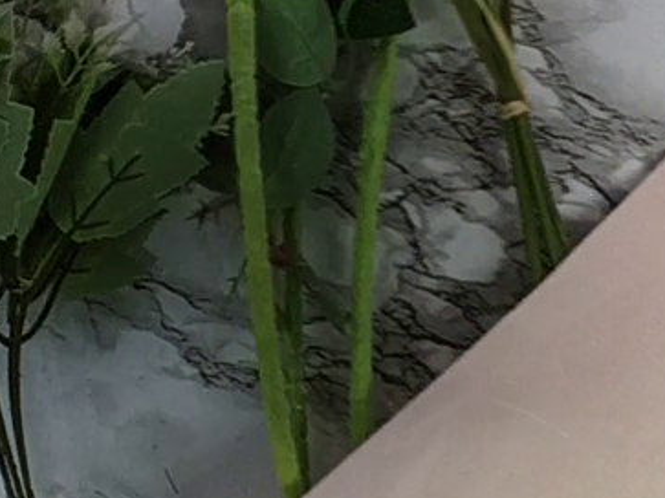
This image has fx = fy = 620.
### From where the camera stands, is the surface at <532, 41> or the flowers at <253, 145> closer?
flowers at <253, 145>

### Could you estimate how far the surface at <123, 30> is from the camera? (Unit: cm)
16.0

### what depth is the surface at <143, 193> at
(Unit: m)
0.180

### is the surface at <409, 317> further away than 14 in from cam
No

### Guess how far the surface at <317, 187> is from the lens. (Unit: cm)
21.6

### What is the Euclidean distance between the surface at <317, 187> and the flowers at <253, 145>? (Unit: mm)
46

